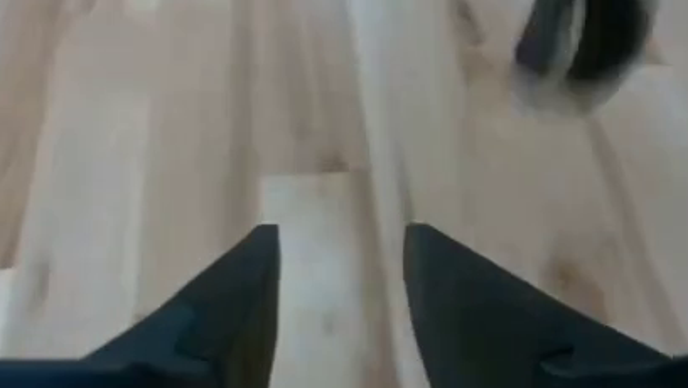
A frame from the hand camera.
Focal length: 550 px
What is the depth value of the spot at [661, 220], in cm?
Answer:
21.1 cm.
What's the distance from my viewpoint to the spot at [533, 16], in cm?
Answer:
Maybe 24.7 cm.
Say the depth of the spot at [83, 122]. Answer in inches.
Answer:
Somewhere near 8.3 in.
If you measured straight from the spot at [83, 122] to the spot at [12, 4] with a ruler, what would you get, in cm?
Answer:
Approximately 7.9 cm.
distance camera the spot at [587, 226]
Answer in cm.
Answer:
Around 20.8 cm.
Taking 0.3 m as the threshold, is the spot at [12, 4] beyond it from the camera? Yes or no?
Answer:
No
